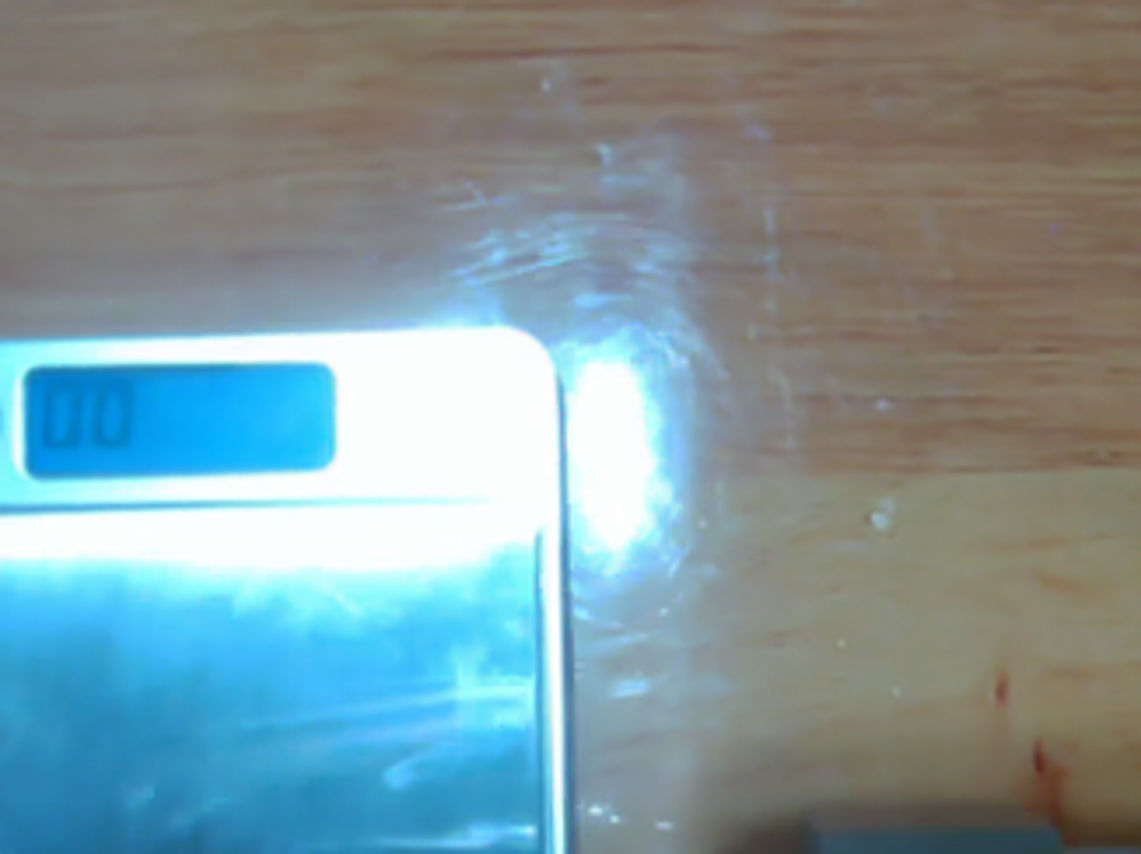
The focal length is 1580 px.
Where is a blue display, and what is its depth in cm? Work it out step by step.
Pixel: (120, 421)
Endpoints: (25, 424), (333, 418)
Span in the image = sqrt((333 - 25)**2 + (424 - 418)**2) = 308 px
Actual span ~ 4.3 cm
Distance = focal length * actual span / span in the image = 1580 * 4.3 / 308 = 22.1 cm
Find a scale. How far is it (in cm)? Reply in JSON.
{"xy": [183, 621], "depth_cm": 21.9}
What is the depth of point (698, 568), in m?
0.232
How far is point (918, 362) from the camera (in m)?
0.235
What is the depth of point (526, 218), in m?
0.236
